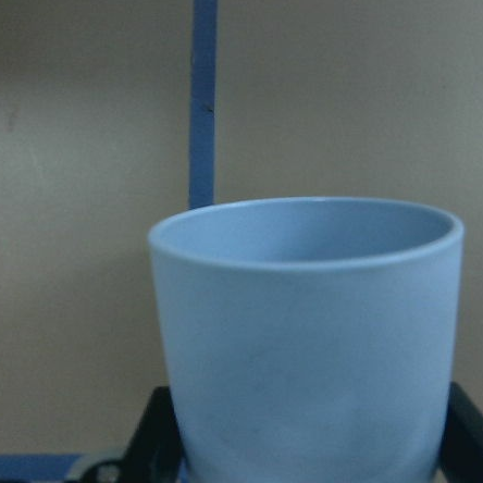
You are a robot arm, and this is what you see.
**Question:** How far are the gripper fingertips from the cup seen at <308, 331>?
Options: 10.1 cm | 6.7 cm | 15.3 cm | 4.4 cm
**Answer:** 4.4 cm

